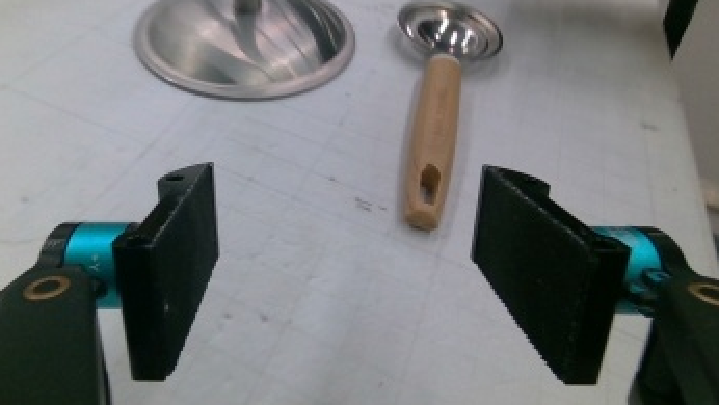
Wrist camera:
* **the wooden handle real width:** 2.1cm
